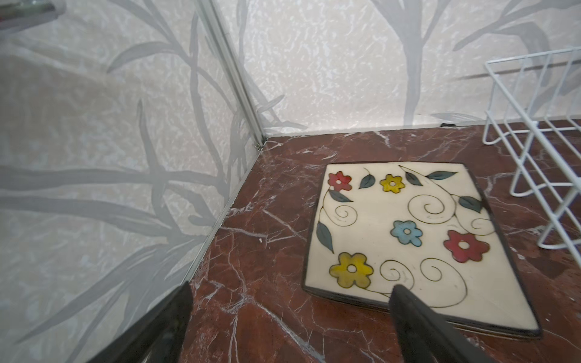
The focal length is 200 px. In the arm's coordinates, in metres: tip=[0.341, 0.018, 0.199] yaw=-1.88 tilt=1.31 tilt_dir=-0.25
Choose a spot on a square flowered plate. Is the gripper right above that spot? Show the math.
Square flowered plate: pixel (404, 226)
Spot straight below the gripper: below the picture
Offset right in the picture ~ 0.122 m
Offset up in the picture ~ 0.125 m
Picture right, in the arm's axes = (cos(yaw), sin(yaw)) = (cos(-1.88), sin(-1.88)) = (-0.304, -0.953)
Picture up, in the arm's axes = (-sin(yaw), cos(yaw)) = (0.953, -0.304)
Move = offset right * picture right + offset up * picture up = 0.122 * (-0.304, -0.953) + 0.125 * (0.953, -0.304) = (0.082, -0.154) m
Target = tip + move = (0.341, 0.018) + (0.082, -0.154) = (0.423, -0.136) m
Length of the move = sqrt(0.082**2 + (-0.154)**2) = 0.174 m
Lined up (within 0.02 m)? 0.174 >= 0.02, so no
